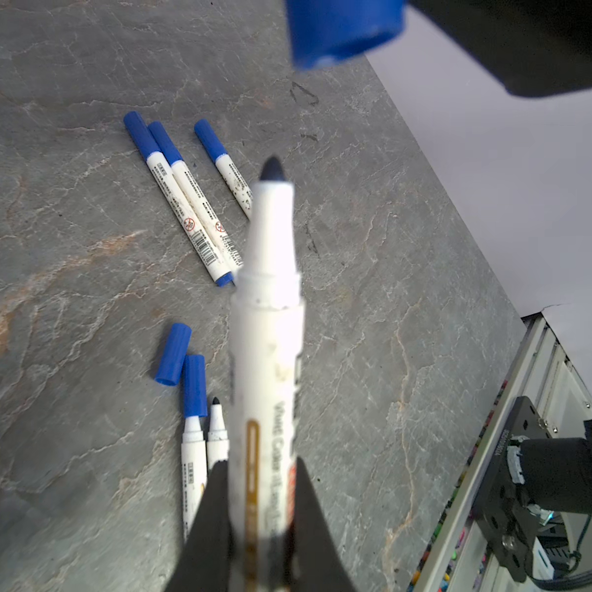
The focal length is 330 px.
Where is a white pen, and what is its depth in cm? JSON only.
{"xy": [265, 338], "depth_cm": 5.8}
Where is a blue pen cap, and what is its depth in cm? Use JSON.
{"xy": [180, 336], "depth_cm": 20.3}
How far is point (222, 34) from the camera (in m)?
0.36
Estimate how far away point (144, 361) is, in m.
0.20
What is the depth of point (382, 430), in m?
0.28
